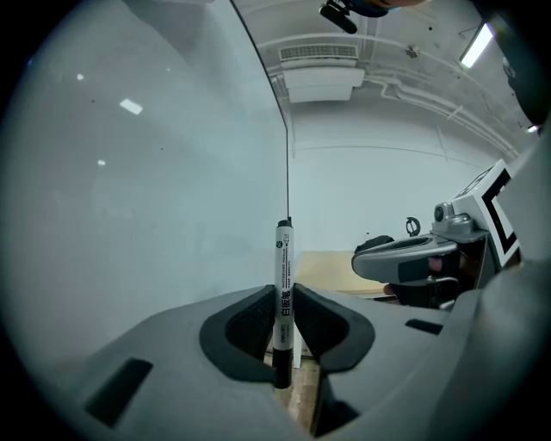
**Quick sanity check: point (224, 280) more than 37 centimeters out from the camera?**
No.

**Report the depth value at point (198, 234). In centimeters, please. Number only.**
14.9

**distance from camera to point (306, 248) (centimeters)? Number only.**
163.1

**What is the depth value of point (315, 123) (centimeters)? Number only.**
163.4

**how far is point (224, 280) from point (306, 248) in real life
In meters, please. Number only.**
1.526

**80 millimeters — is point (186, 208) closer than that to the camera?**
No.

